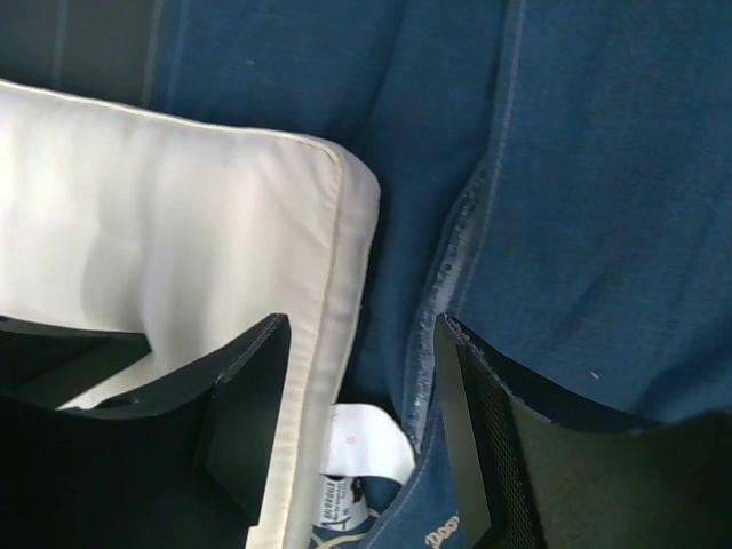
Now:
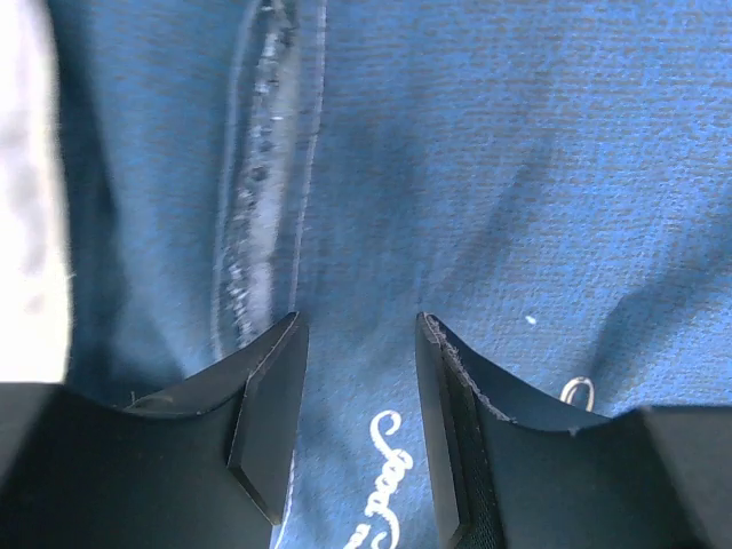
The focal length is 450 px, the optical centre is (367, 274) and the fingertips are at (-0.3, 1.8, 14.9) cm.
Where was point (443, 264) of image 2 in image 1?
[541, 331]
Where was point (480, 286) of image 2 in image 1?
[562, 347]
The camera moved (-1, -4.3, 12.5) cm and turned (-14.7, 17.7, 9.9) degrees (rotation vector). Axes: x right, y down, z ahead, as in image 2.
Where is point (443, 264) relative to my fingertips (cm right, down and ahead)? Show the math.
Same point in image 1: (541, 331)
Lens distortion: small
With the camera's turn undone = (541, 331) rotated by (14.7, -17.7, -9.9) degrees = (392, 197)
Shift in y = 197 - 264 = -67 px
Pixels from centre = 197 - 274 = -77 px
Depth = (focal length * move down - pixels from centre * move ahead) / shift = (450 * (-4.3) - (-77) * 12.5) / (-67) = (-1935 - (-962.5)) / (-67) = -972.5 / (-67) = 14.5 cm
Right of the camera = (x - centre x) * depth / focal length = (443 - 367) * 14.5 / 450 = 2.4 cm
Down from the camera = (y - centre y) * depth / focal length = (264 - 274) * 14.5 / 450 = -0.3 cm
Offset = (right, down, depth) - fingertips = (2.4, -0.3, 14.5) - (-0.3, 1.8, 14.9) = (2.7, -2.1, -0.4) cm
Would closing now pinch that exact spot? maybe
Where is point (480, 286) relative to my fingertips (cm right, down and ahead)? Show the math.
Same point in image 1: (562, 347)
Lens distortion: small
With the camera's turn undone = (562, 347) rotated by (14.7, -17.7, -9.9) degrees = (411, 209)
Shift in y = 209 - 286 = -77 px
Pixels from centre = 209 - 274 = -65 px
Depth = (focal length * move down - pixels from centre * move ahead) / shift = (450 * (-4.3) - (-65) * 12.5) / (-77) = (-1935 - (-812.5)) / (-77) = -1122.5 / (-77) = 14.6 cm
Right of the camera = (x - centre x) * depth / focal length = (480 - 367) * 14.6 / 450 = 3.7 cm
Down from the camera = (y - centre y) * depth / focal length = (286 - 274) * 14.6 / 450 = 0.4 cm
Offset = (right, down, depth) - fingertips = (3.7, 0.4, 14.6) - (-0.3, 1.8, 14.9) = (4.0, -1.4, -0.3) cm
Would closing now pinch that exact spot? maybe
